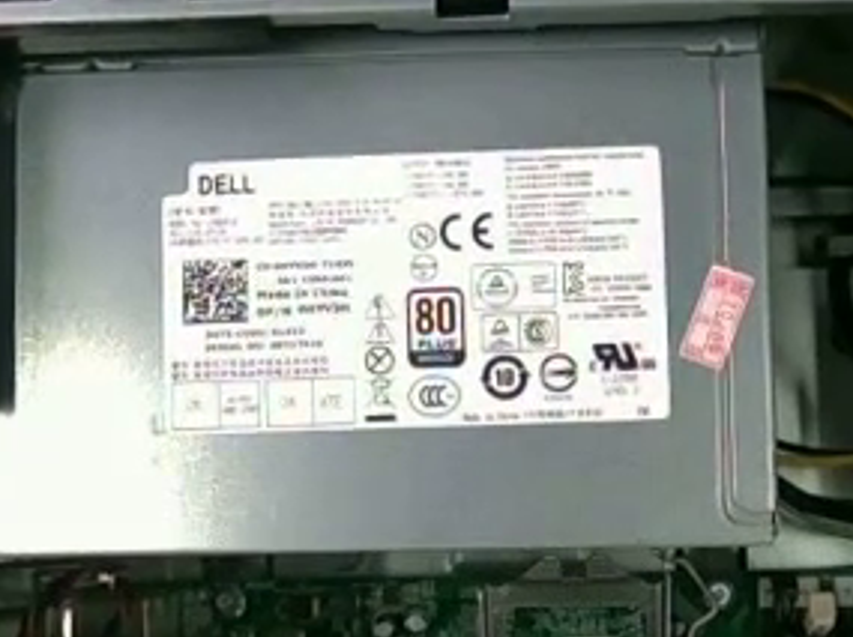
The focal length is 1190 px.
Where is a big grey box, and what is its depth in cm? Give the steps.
Location: (67, 474)
Edges: (337, 42), (348, 547)
Size in the image = √((348 − 337)² + (547 − 42)²) = 505 px
Real size ≈ 7.9 cm
Depth = focal length × real size / size in the image = 1190 × 7.9 / 505 = 18.6 cm
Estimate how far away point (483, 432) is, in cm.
18.2
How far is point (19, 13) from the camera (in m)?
0.18
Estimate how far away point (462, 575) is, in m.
0.32
